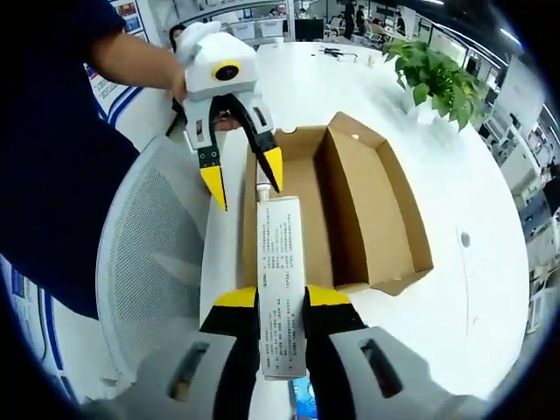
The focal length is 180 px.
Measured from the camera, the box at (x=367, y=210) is 25.6 centimetres away.
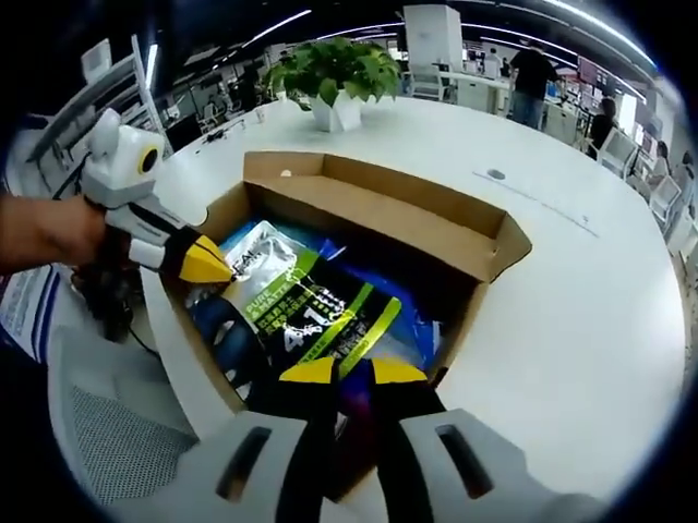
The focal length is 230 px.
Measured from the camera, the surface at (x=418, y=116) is 64.1 centimetres away.
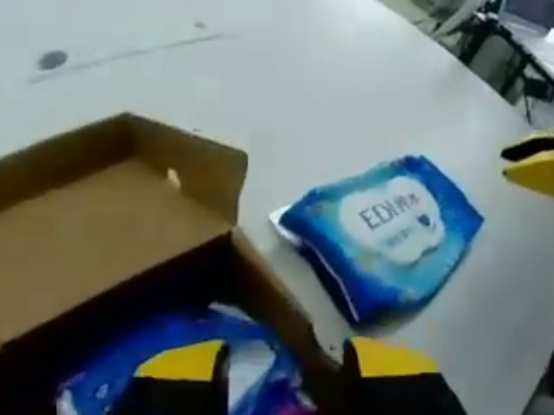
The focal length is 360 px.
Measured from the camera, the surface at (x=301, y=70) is 44.6 centimetres away.
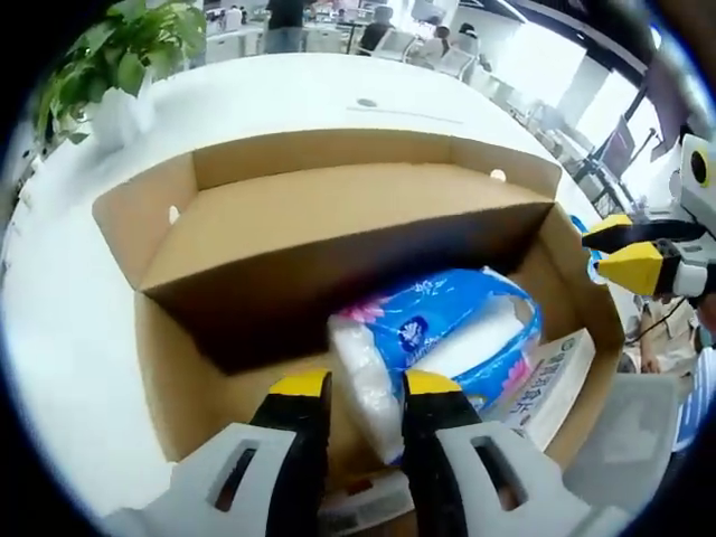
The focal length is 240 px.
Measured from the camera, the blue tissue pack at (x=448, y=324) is 12.2 centimetres away.
